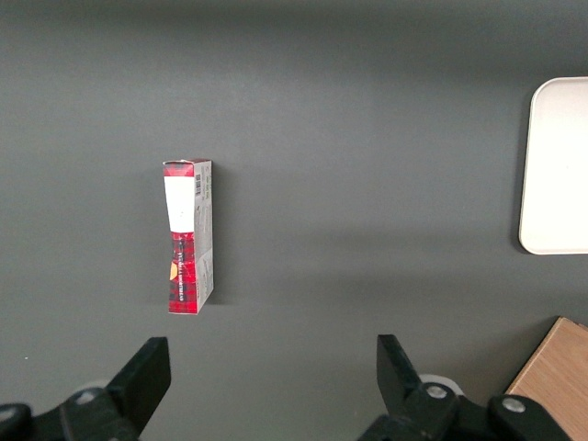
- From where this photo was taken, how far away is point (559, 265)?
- 0.565 m
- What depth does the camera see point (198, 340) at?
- 0.583 m
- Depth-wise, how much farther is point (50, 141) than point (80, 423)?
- 0.435 m
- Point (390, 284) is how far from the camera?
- 0.567 m
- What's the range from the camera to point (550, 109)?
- 0.519 m
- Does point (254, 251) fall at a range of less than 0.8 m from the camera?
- Yes
